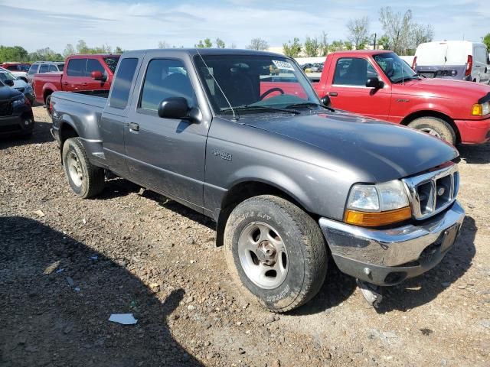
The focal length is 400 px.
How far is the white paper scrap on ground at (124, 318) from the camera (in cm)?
300.2
